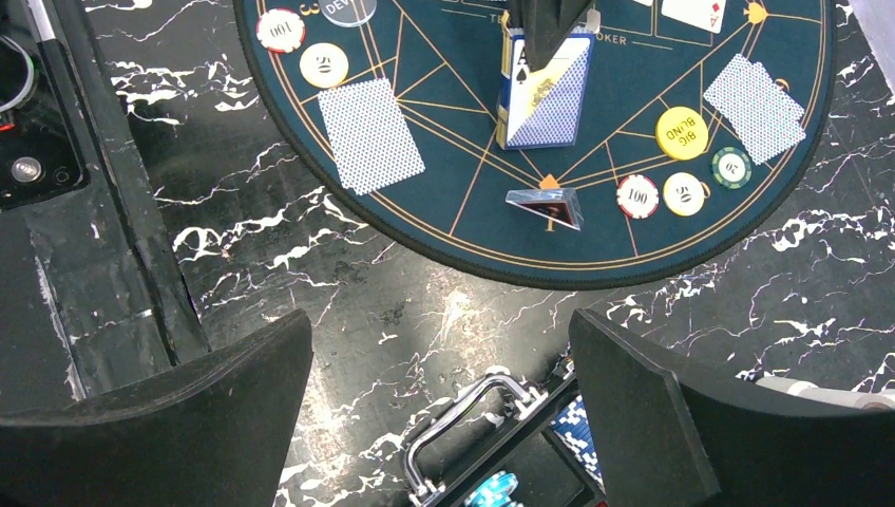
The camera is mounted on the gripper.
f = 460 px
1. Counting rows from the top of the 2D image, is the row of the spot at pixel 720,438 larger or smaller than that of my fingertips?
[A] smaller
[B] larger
B
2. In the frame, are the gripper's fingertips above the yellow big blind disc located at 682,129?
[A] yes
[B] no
B
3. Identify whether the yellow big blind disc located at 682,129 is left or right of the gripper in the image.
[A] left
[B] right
B
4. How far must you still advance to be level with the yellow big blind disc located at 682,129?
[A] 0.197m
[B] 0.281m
B
